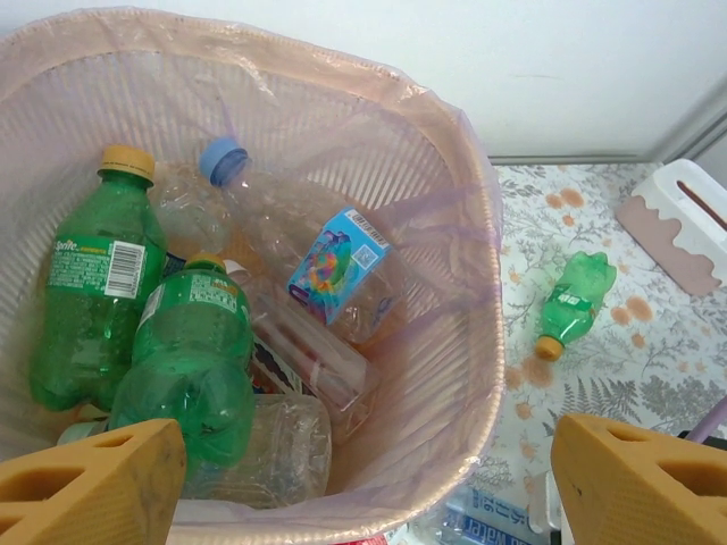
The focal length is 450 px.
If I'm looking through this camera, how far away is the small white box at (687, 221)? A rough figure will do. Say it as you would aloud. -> Sixty-three centimetres
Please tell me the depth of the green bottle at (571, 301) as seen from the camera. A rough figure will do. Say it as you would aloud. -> Fifty-four centimetres
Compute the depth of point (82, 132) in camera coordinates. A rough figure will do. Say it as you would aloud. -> Twenty-seven centimetres
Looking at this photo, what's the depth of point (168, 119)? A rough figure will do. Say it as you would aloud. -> Twenty-nine centimetres
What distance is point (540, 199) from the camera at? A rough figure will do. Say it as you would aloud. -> Seventy centimetres
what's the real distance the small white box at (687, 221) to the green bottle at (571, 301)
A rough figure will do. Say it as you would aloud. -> Twenty-five centimetres
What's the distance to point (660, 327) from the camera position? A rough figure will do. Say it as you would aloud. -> Sixty-two centimetres
